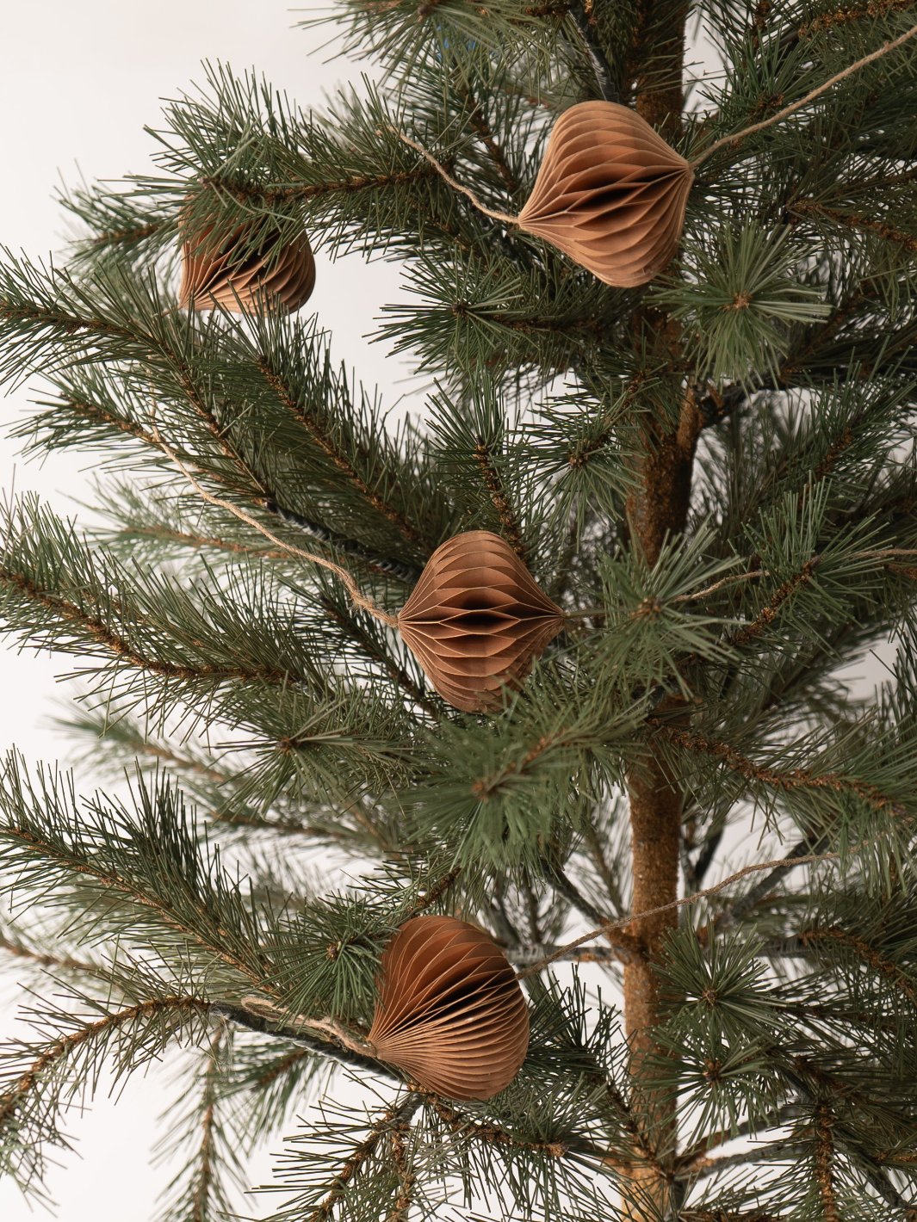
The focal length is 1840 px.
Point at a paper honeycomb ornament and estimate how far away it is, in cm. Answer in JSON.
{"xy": [610, 194], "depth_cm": 72.4}
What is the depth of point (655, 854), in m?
0.948
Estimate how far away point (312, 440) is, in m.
0.821
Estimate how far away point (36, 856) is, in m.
0.783
